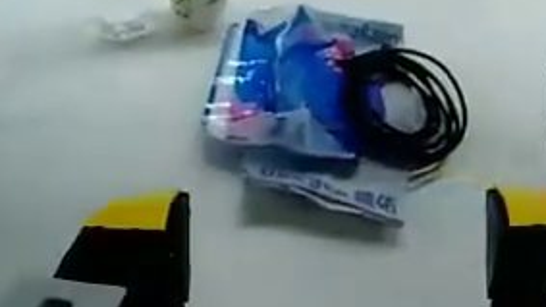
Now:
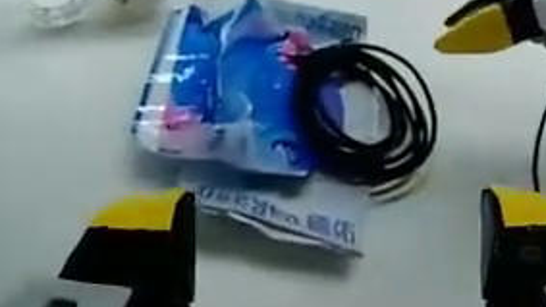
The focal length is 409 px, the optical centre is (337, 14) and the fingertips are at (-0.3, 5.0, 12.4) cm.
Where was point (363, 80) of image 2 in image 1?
[402, 80]
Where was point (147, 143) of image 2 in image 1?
[216, 133]
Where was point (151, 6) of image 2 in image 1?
[209, 21]
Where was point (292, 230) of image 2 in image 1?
[343, 202]
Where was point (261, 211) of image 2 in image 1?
[316, 186]
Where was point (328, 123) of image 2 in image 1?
[373, 115]
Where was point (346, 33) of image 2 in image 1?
[385, 40]
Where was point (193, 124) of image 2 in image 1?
[257, 116]
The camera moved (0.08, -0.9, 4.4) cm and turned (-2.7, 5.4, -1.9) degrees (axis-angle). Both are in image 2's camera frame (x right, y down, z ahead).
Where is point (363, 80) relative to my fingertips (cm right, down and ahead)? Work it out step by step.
Match in image 1: (402, 80)
Lens distortion: too large to triangulate
Estimated depth ≈ 31.7 cm
Right of the camera = (x - centre x) * depth / focal length = (363 - 337) * 31.7 / 409 = 2.0 cm
Down from the camera = (y - centre y) * depth / focal length = (80 - 14) * 31.7 / 409 = 5.1 cm
Offset = (right, down, depth) - fingertips = (2.0, 5.1, 31.7) - (-0.3, 5.0, 12.4) = (2.3, 0.1, 19.3) cm
Between the fingers? no
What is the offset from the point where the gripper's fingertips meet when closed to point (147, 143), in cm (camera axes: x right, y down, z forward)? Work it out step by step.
Match in image 1: (216, 133)
Lens distortion: too large to triangulate
Estimated depth ≈ 20.0 cm
Right of the camera ≈ -10.5 cm
Down from the camera ≈ 7.1 cm
Offset = (right, down, depth) - fingertips = (-10.5, 7.1, 20.0) - (-0.3, 5.0, 12.4) = (-10.2, 2.1, 7.6) cm
Between the fingers? no
